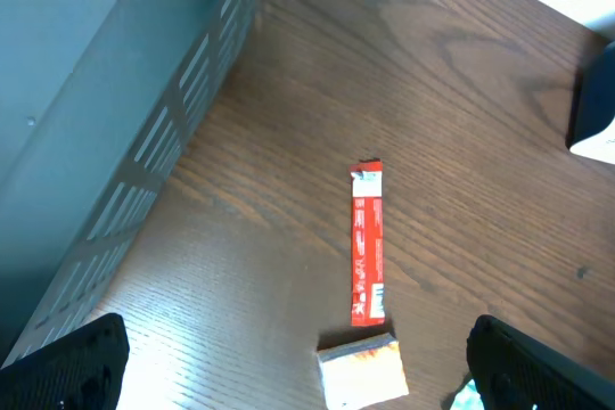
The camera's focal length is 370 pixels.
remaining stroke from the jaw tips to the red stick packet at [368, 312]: 20.0 cm.
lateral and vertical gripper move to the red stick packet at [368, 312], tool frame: Right 7.1 cm, down 17.4 cm.
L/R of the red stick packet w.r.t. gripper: Right.
